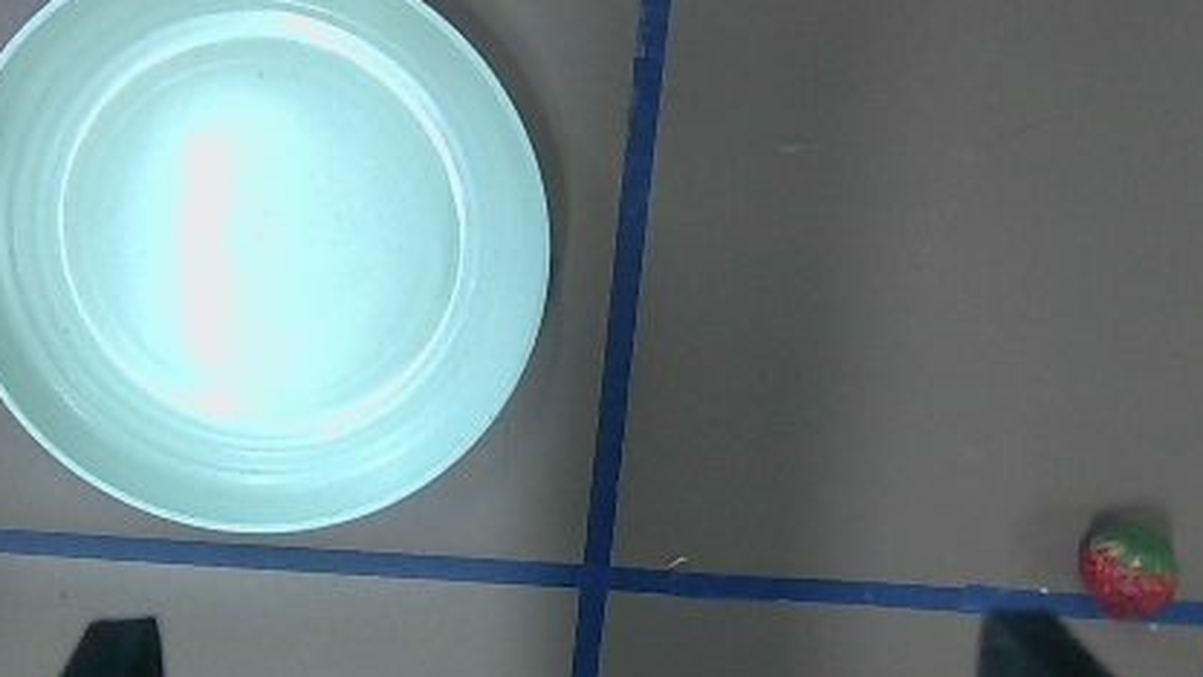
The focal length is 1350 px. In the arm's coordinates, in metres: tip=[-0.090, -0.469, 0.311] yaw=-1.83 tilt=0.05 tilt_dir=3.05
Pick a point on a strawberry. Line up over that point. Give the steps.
Strawberry: pixel (1126, 562)
Going straight down, the gripper lands at: (518, 202)
Offset right in the image ≈ 0.211 m
Offset up in the image ≈ -0.129 m
Image right, in the arm's axes = (cos(yaw), sin(yaw)) = (cos(-1.83), sin(-1.83)) = (-0.256, -0.967)
Image up, in the arm's axes = (-sin(yaw), cos(yaw)) = (0.967, -0.256)
Move = offset right × image right + offset up × image up = 0.211 × (-0.256, -0.967) + (-0.129) × (0.967, -0.256) = (-0.179, -0.171) m
New position = tip + move = (-0.090, -0.469) + (-0.179, -0.171) = (-0.269, -0.640) m
Length of the move = √((-0.179)² + (-0.171)²) = 0.248 m
Lined up before the move (within 0.02 m)? 0.248 ≥ 0.02, so no
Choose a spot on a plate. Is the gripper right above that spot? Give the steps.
Plate: pixel (253, 230)
Going straight down, the gripper lands at: (518, 202)
Offset right in the image ≈ -0.089 m
Offset up in the image ≈ -0.010 m
Image right, in the arm's axes = (cos(yaw), sin(yaw)) = (cos(-1.83), sin(-1.83)) = (-0.256, -0.967)
Image up, in the arm's axes = (-sin(yaw), cos(yaw)) = (0.967, -0.256)
Move = offset right × image right + offset up × image up = -0.089 × (-0.256, -0.967) + (-0.010) × (0.967, -0.256) = (0.013, 0.089) m
New position = tip + move = (-0.090, -0.469) + (0.013, 0.089) = (-0.077, -0.380) m
Length of the move = √(0.013² + 0.089²) = 0.090 m
Lined up (within 0.02 m)? 0.090 ≥ 0.02, so no
